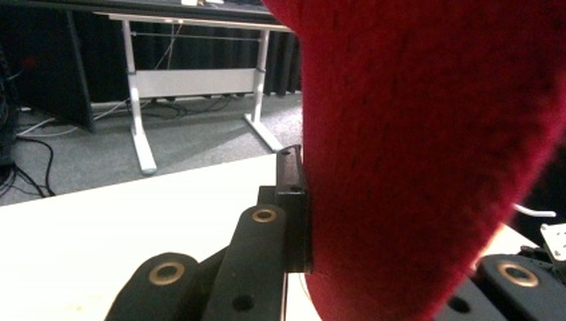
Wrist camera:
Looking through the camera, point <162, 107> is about 6.6 feet away.
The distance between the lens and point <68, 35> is 3.9 feet.
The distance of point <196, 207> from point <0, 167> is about 4.4 feet.
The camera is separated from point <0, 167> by 4.1 feet.
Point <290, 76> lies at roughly 8.1 feet from the camera.
